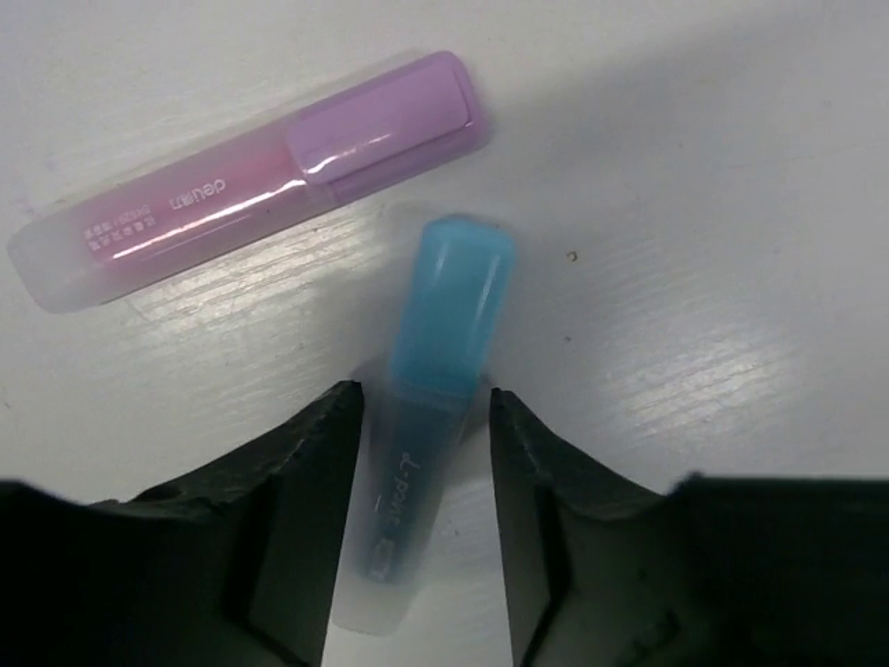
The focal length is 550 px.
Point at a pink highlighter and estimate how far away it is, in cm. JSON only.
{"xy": [411, 118], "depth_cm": 12.7}
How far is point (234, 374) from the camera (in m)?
0.15
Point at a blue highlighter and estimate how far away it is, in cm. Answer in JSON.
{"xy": [464, 263], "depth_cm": 13.3}
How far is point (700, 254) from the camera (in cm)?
14.9
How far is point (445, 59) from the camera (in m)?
0.13
